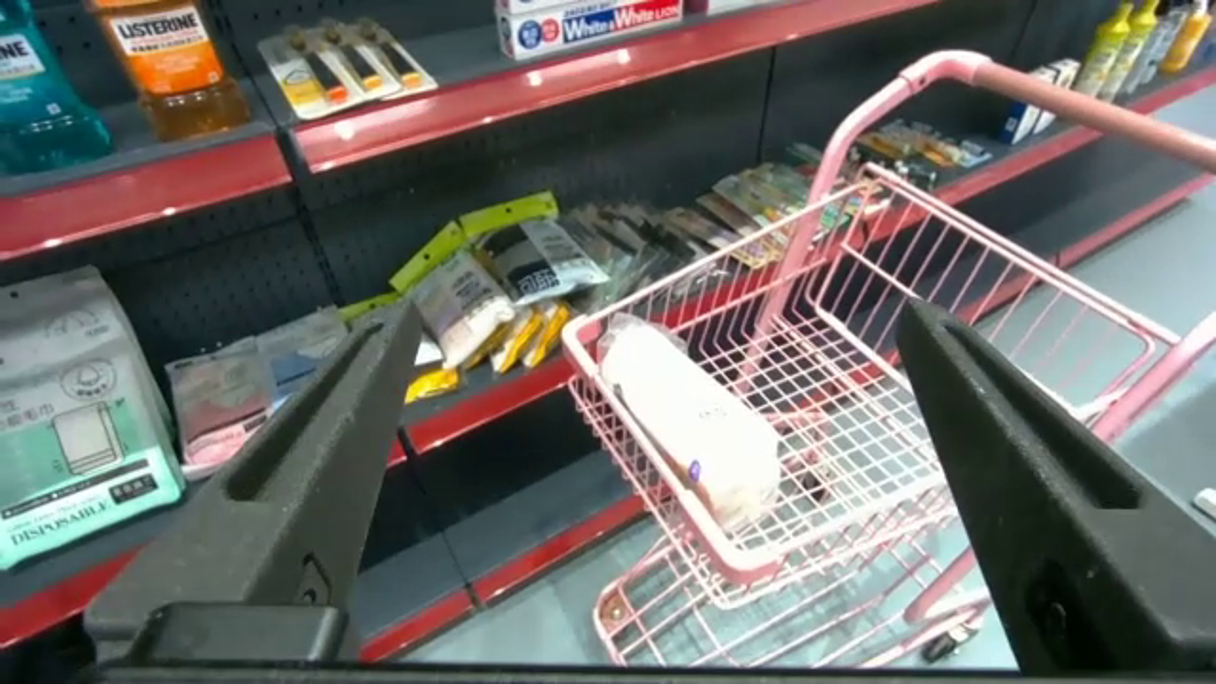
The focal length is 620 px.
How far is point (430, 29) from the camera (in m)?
0.73
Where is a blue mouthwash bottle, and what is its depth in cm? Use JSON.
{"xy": [52, 132], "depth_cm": 48.6}
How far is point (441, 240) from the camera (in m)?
1.02
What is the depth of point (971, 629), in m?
1.02
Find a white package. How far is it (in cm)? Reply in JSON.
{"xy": [719, 443], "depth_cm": 49.9}
